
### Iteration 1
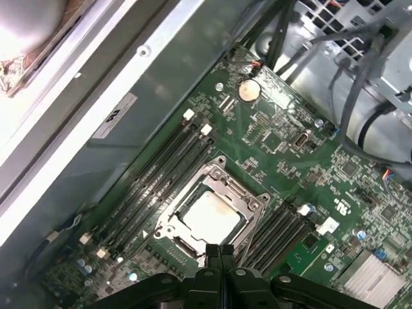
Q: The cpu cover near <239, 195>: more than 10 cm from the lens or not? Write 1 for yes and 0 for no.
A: 1
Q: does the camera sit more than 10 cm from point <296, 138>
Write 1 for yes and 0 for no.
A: 1
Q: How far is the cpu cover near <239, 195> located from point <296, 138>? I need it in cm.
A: 7.6 cm
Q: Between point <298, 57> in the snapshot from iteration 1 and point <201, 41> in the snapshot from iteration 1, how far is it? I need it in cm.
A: 13.6 cm

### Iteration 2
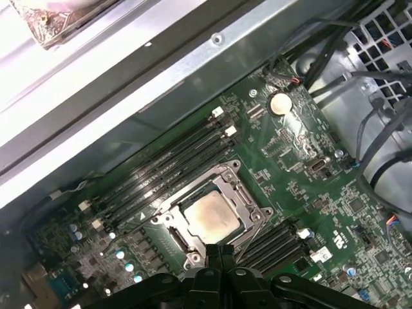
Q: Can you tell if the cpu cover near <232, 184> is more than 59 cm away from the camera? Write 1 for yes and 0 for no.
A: 0

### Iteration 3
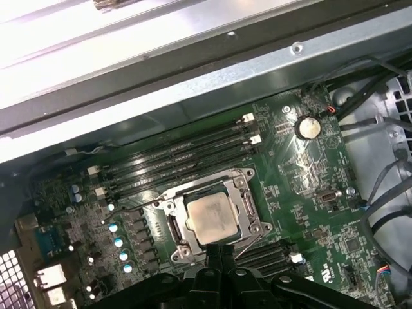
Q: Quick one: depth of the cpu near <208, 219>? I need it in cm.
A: 23.8 cm

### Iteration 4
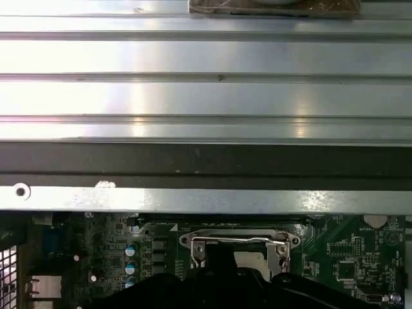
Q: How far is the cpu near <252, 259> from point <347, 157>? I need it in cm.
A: 16.5 cm

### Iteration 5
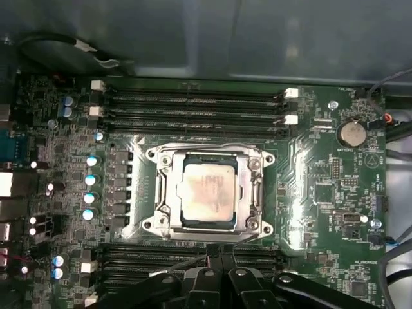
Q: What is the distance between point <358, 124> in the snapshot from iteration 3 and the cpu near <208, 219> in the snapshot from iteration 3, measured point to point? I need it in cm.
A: 17.9 cm
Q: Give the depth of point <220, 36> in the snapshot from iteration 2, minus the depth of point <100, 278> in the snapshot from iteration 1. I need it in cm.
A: -15.4 cm
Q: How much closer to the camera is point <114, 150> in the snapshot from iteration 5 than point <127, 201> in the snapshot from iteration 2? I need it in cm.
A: 4.0 cm
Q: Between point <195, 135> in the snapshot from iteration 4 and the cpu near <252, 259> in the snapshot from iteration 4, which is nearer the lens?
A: The cpu near <252, 259> in the snapshot from iteration 4
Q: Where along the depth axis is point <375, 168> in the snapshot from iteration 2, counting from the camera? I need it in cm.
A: 25.5 cm
